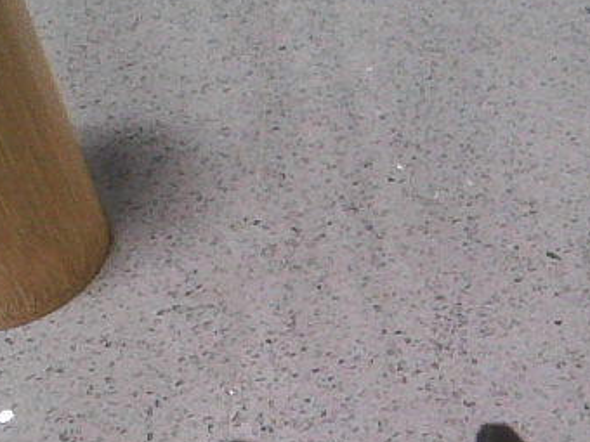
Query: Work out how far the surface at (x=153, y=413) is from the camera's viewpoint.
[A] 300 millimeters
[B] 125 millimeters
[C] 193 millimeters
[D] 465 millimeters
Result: [A] 300 millimeters
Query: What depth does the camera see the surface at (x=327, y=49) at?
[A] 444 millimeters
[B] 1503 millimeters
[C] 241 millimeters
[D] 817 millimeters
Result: [A] 444 millimeters
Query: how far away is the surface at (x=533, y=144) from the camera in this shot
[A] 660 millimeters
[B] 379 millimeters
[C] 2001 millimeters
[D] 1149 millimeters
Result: [B] 379 millimeters
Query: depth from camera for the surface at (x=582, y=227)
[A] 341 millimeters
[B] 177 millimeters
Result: [A] 341 millimeters
